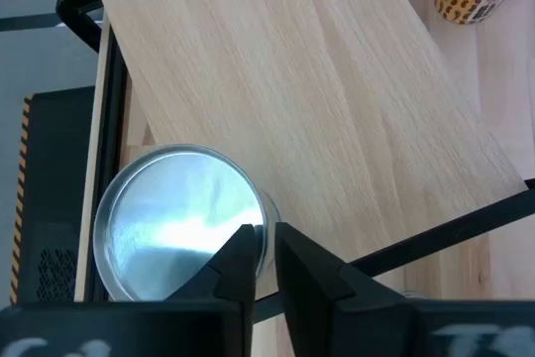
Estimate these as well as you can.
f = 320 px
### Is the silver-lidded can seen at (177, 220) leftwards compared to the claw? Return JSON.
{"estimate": true}

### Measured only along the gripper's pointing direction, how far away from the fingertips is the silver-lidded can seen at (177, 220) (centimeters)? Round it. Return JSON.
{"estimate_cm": 2}

